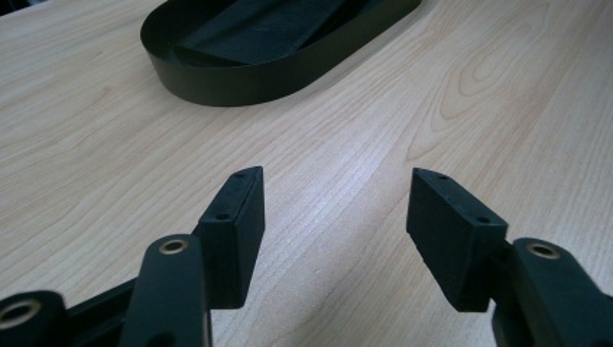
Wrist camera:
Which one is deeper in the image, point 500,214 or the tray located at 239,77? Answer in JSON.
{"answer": "tray located at 239,77"}

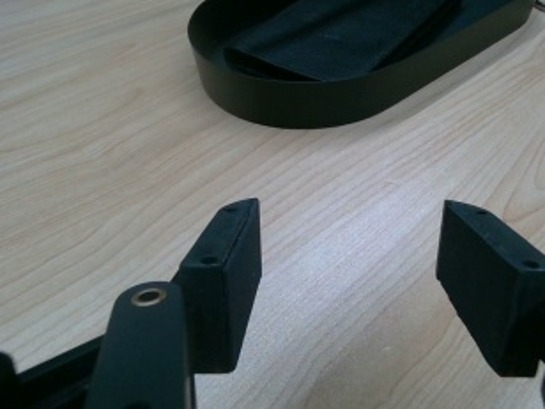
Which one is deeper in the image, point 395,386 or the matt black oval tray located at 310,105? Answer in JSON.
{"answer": "matt black oval tray located at 310,105"}

